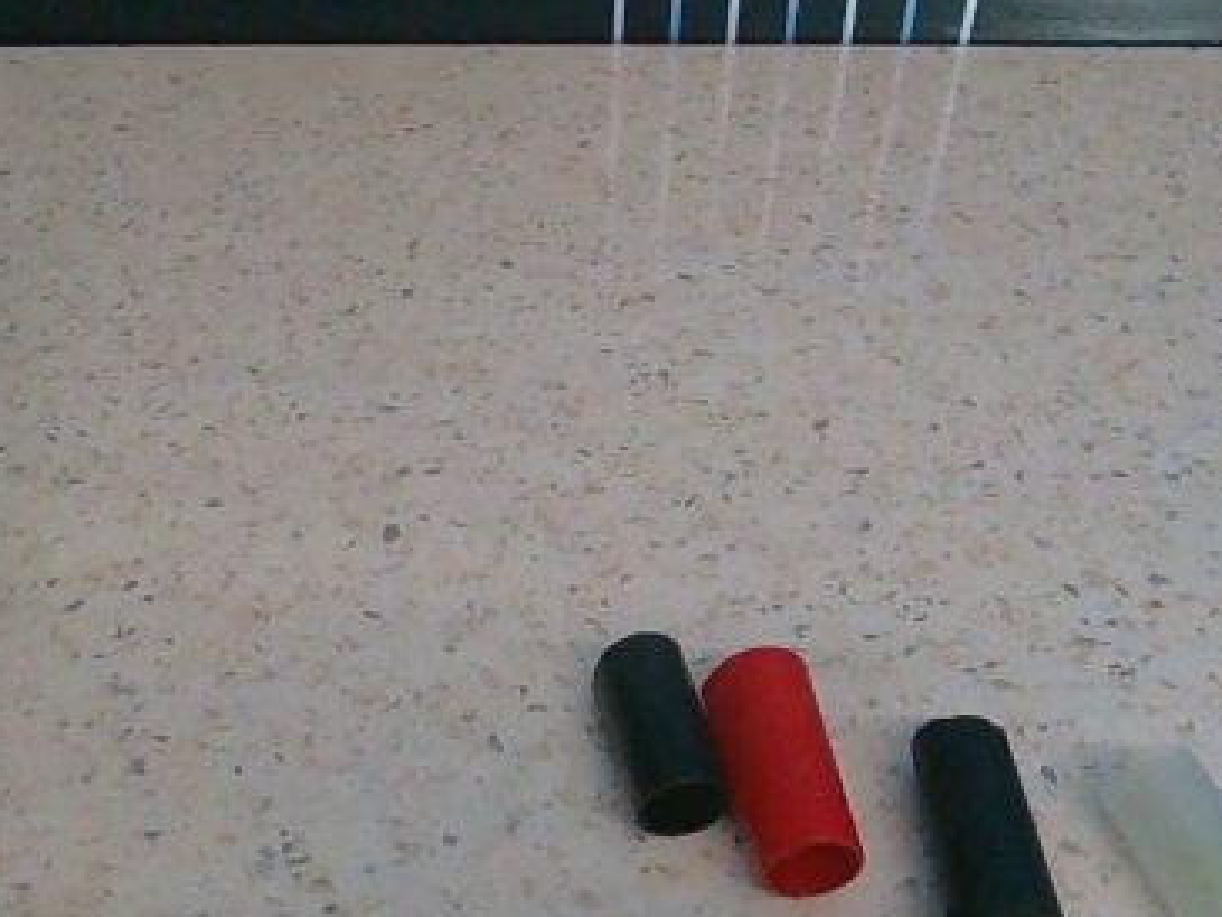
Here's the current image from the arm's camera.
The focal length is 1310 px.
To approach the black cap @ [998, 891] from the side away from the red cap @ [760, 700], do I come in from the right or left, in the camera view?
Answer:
right
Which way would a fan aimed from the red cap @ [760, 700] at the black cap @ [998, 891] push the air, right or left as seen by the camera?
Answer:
right
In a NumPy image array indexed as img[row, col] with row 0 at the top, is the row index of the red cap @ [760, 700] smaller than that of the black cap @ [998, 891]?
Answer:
yes
